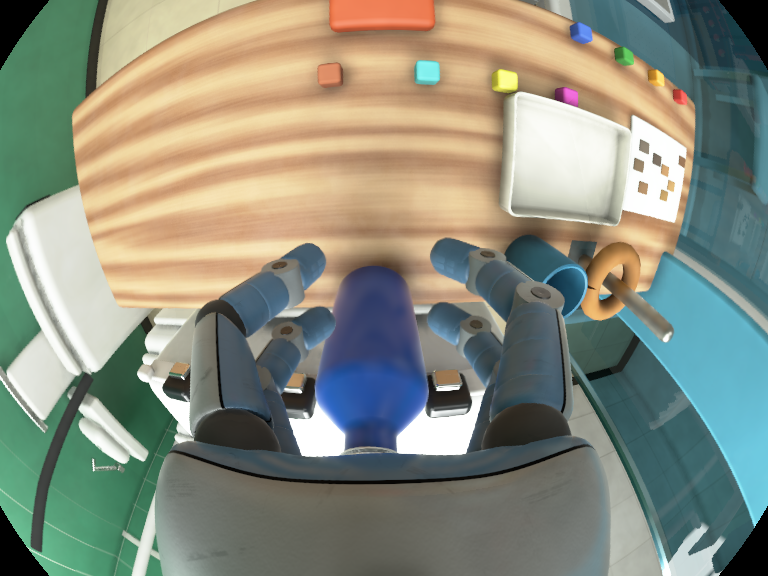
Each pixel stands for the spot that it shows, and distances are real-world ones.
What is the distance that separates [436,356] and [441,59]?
390mm

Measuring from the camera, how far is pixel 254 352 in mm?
405

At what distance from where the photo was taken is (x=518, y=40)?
0.17m

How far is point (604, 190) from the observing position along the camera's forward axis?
0.25 meters

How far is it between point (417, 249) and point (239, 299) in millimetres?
235

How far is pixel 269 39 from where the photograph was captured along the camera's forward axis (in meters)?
0.17

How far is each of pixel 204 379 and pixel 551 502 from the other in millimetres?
68

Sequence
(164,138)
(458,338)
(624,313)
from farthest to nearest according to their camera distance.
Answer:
(624,313) → (164,138) → (458,338)

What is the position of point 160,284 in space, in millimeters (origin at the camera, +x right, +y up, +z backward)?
(-344, 5, -309)

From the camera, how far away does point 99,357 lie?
0.65 metres

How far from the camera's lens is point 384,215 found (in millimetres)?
274

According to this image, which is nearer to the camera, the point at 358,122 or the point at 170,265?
the point at 358,122

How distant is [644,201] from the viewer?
243 mm

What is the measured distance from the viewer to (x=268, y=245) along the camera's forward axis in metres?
0.29

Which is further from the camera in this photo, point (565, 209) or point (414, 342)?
point (565, 209)

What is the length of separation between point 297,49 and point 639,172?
0.45m

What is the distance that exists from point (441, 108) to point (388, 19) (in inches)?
4.17

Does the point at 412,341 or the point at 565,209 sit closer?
the point at 412,341

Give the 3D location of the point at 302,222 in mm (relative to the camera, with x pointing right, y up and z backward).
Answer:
(-89, 72, -275)

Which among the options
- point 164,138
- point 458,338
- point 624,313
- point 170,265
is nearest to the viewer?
point 458,338

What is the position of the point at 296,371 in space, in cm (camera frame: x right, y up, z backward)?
(-13.2, -12.6, -37.2)

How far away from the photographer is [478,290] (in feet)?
0.34

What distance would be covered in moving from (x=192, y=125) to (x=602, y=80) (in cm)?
49.5
